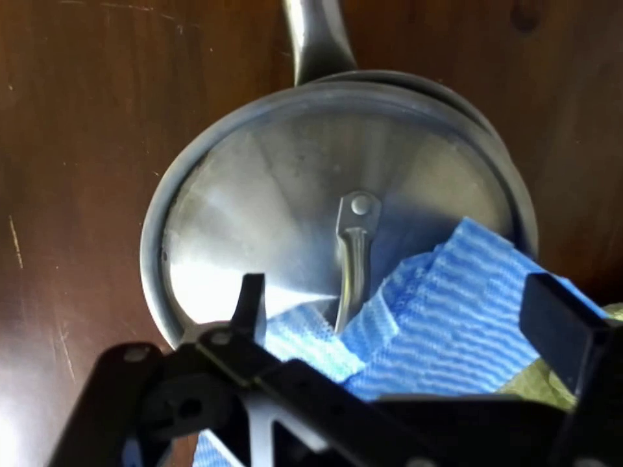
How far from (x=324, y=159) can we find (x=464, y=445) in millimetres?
144

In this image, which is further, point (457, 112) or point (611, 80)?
point (611, 80)

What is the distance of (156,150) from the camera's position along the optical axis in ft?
0.968

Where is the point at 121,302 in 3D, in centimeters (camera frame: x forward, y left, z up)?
(33.2, 13.4, -4.9)

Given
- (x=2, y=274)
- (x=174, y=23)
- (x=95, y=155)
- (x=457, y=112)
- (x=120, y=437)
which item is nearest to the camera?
(x=120, y=437)

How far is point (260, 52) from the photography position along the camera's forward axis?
27.9 centimetres

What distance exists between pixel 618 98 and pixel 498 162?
0.148 m

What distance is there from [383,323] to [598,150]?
0.223 metres

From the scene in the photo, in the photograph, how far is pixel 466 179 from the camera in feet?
0.712

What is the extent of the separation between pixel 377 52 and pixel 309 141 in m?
0.109

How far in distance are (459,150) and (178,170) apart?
12.6 cm

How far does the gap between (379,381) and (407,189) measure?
8.4cm

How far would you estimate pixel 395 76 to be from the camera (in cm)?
20.7

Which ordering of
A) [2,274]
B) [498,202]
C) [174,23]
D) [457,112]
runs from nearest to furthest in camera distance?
[457,112] < [498,202] < [174,23] < [2,274]

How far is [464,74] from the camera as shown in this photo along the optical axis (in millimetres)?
290

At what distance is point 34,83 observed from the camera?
0.906ft

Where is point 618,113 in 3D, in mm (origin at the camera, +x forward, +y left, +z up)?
(304, -193, 76)

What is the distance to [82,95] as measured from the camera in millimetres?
280

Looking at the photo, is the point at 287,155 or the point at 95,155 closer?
the point at 287,155

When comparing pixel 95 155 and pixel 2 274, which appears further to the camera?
pixel 2 274

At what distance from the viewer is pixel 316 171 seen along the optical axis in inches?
8.28

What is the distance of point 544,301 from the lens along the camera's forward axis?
146 millimetres

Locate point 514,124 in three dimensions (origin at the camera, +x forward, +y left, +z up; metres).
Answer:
(0.302, -0.128, 0.069)
